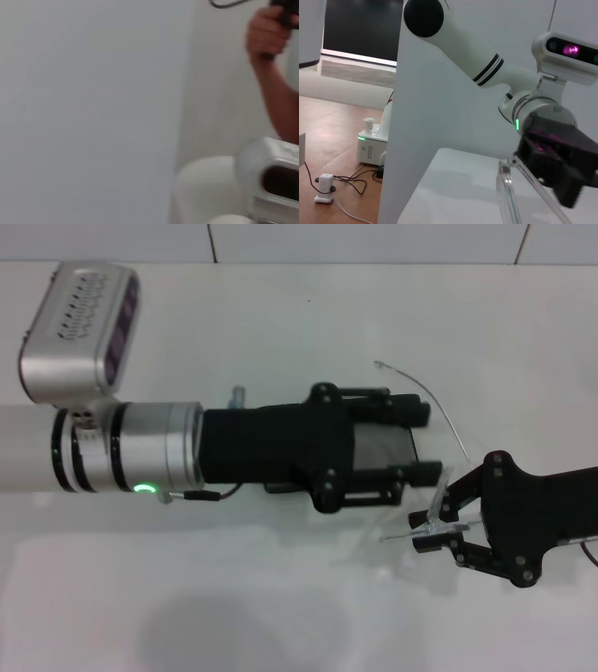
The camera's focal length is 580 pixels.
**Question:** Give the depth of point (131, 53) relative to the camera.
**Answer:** Point (131, 53) sits about 30.2 inches away.

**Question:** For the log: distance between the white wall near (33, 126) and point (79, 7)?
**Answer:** Straight line: 6.6 inches.

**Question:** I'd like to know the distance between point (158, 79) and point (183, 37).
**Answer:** They're about 2.5 inches apart.

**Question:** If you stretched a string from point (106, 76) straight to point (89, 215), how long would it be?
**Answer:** Around 7.2 inches, point to point.

